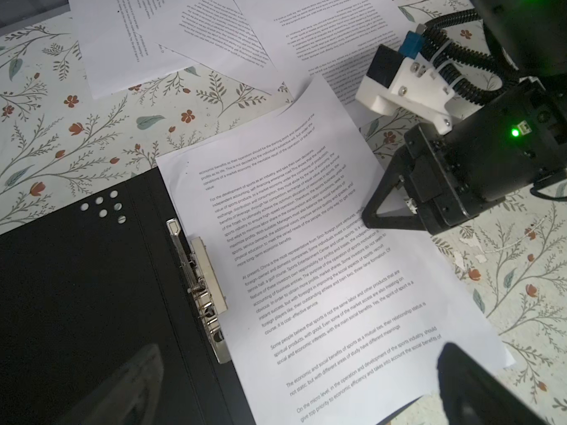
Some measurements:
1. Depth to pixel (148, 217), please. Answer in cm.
Around 30.1 centimeters.
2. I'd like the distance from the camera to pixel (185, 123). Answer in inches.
Somewhere near 13.3 inches.
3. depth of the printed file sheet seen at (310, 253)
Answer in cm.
Estimated at 28.6 centimeters.
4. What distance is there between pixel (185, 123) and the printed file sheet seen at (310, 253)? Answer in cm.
Looks like 20.6 centimeters.
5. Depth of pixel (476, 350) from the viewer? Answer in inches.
10.0 inches, roughly.
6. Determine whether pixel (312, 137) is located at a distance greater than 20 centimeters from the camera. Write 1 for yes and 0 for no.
1
